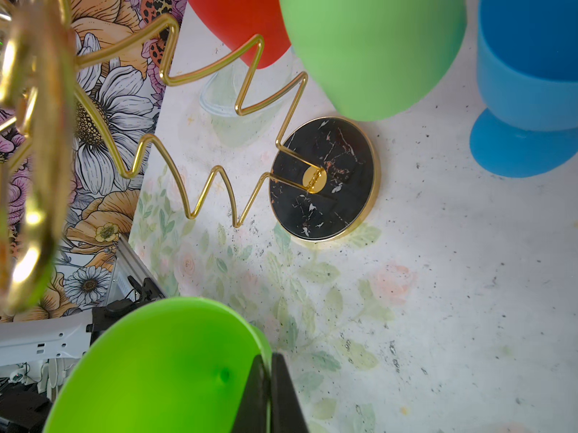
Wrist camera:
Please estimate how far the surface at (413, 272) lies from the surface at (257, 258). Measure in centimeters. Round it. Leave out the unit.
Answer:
23
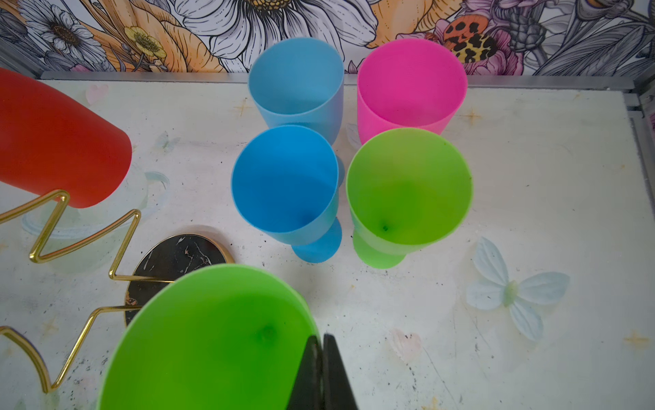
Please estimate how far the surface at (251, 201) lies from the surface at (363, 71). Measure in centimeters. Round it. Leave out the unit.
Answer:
14
